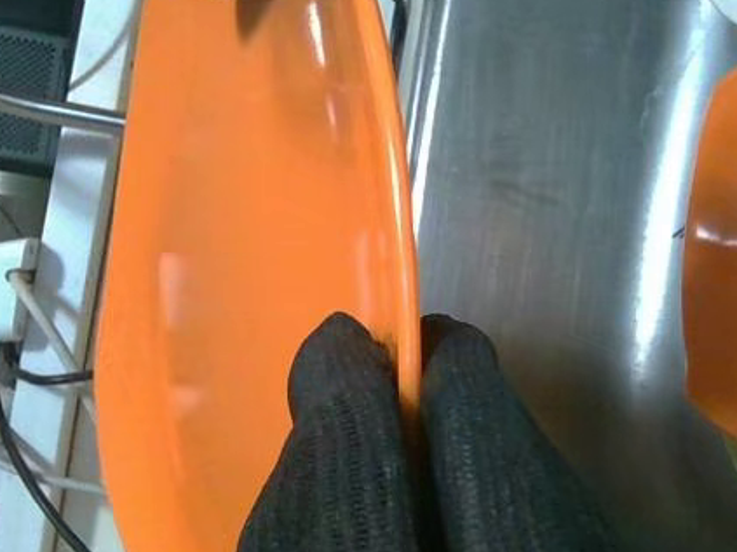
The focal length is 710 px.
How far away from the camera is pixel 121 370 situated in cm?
24.9

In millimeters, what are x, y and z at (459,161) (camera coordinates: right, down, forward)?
(56, -70, 442)

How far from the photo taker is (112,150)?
1.596 feet

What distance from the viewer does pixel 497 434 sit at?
0.070 m

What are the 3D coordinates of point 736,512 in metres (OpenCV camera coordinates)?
(0.180, 0.116, 0.343)

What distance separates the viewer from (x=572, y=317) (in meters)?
0.434

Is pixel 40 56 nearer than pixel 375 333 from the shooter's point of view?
No

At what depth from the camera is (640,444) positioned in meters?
0.399

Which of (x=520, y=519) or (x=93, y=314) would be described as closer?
(x=520, y=519)

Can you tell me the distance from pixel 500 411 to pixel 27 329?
18.02 inches

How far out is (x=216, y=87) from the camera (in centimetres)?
18.2

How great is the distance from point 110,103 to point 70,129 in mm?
33

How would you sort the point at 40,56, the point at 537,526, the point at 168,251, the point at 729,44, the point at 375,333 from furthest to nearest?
the point at 40,56
the point at 729,44
the point at 168,251
the point at 375,333
the point at 537,526

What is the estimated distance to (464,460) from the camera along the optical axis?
0.222ft

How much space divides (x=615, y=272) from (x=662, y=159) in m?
0.078

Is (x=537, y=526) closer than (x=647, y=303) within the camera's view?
Yes

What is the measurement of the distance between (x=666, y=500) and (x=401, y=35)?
1.204ft

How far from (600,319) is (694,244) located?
0.360 ft

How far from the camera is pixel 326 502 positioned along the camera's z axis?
63mm

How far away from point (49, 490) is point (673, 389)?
389mm

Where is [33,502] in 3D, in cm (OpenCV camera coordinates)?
(-22.1, 15.0, 44.6)

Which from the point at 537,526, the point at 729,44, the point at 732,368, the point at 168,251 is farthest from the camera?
the point at 729,44

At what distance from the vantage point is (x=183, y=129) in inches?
8.14
